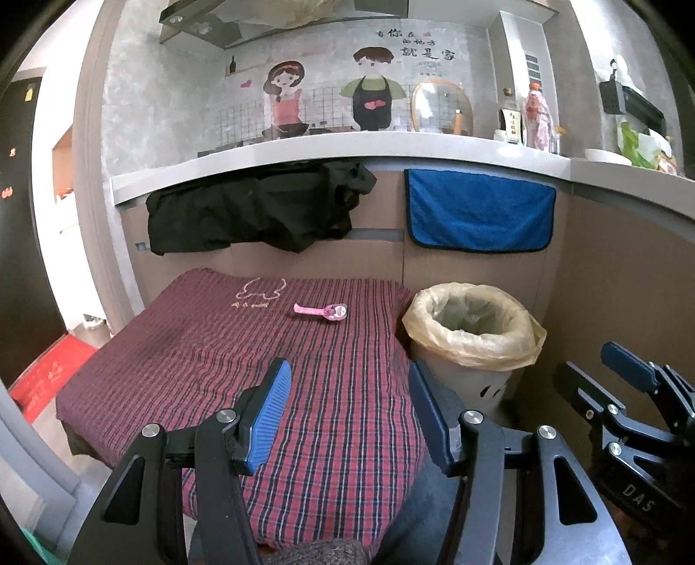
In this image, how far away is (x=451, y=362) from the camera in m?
0.403

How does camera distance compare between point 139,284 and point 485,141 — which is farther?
point 139,284

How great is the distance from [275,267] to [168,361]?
0.359 m

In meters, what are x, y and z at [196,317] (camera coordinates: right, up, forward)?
(-0.321, -0.049, 0.500)

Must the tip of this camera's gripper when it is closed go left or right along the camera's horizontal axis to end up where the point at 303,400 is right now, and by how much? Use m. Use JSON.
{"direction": "left", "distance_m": 0.056}

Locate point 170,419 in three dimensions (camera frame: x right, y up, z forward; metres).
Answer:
(-0.236, -0.167, 0.267)

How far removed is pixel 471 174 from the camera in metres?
0.476

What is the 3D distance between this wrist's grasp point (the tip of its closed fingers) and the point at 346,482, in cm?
16.9

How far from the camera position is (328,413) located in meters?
0.294

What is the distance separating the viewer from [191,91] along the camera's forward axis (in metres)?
0.840

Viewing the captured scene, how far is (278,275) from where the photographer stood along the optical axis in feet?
2.178

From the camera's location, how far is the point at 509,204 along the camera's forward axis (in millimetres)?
479

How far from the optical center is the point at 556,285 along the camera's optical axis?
1.737ft

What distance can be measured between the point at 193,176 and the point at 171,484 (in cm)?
70.4

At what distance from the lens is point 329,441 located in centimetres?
25.8

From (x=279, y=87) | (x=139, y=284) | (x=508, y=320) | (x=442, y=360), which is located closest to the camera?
(x=442, y=360)

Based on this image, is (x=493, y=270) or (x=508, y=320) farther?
(x=493, y=270)

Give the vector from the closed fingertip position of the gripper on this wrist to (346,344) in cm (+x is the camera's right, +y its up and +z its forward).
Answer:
(-0.3, -4.5, 28.1)

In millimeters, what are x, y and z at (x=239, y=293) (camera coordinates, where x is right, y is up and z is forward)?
(-258, 1, 595)

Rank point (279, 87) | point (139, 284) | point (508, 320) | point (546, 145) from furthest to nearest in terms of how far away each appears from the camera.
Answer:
point (279, 87)
point (139, 284)
point (546, 145)
point (508, 320)

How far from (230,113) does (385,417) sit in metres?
1.367

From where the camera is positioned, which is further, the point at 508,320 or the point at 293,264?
the point at 293,264

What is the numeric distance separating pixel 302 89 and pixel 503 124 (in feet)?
2.712

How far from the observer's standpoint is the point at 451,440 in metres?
0.067

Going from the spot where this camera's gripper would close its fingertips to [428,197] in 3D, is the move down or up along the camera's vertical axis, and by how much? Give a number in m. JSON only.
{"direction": "up", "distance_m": 0.234}

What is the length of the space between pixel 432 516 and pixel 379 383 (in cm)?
19.3

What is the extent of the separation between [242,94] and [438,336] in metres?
1.304
